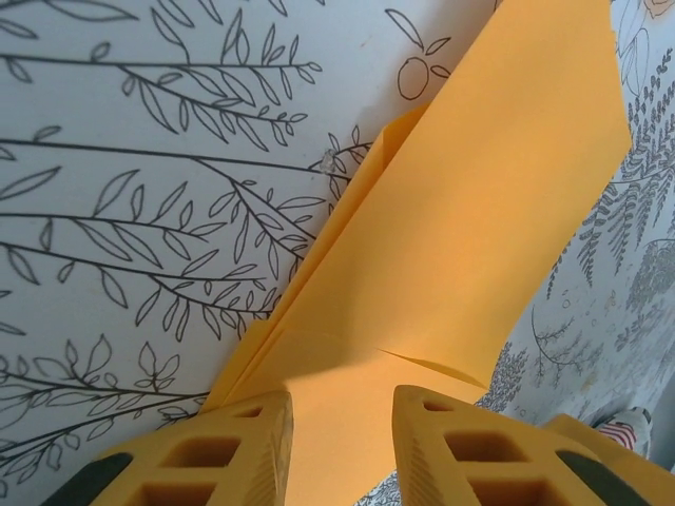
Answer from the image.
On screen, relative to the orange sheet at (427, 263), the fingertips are lower.
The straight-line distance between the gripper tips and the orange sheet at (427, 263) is 4.0 cm.
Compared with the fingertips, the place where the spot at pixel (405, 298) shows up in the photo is higher.
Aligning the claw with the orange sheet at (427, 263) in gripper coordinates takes 2.1 cm right and 2.6 cm up.
